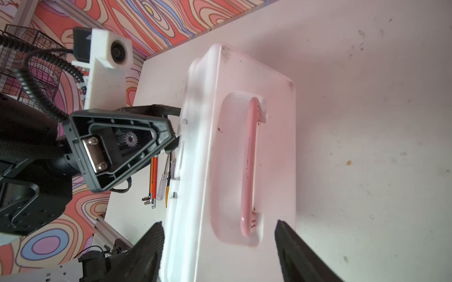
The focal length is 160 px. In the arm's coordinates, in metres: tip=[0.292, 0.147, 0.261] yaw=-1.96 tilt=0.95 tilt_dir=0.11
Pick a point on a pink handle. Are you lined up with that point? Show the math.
Pink handle: at (248, 171)
Where the gripper would land if it went straight down: (263, 216)
Offset right in the picture ≈ -0.004 m
Offset up in the picture ≈ 0.041 m
Picture right, in the arm's axes = (cos(yaw), sin(yaw)) = (cos(-1.96), sin(-1.96)) = (-0.379, -0.925)
Picture up, in the arm's axes = (-sin(yaw), cos(yaw)) = (0.925, -0.379)
Move = offset right * picture right + offset up * picture up = -0.004 * (-0.379, -0.925) + 0.041 * (0.925, -0.379) = (0.039, -0.012) m
Goal = tip + move = (0.292, 0.147) + (0.039, -0.012) = (0.331, 0.135) m
Distance to move = sqrt(0.039^2 + (-0.012)^2) = 0.041 m
Lined up (within 0.02 m)? 0.041 >= 0.02, so no
